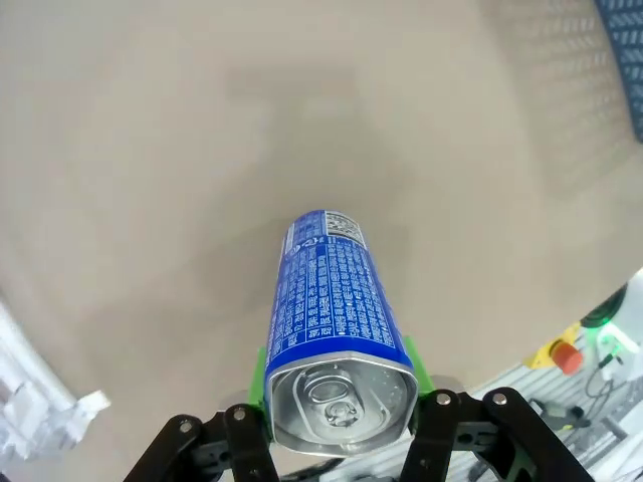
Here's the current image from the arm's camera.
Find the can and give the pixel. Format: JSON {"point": [336, 312]}
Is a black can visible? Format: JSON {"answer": false}
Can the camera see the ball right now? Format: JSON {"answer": false}
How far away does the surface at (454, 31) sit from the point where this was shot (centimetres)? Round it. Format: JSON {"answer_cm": 21}
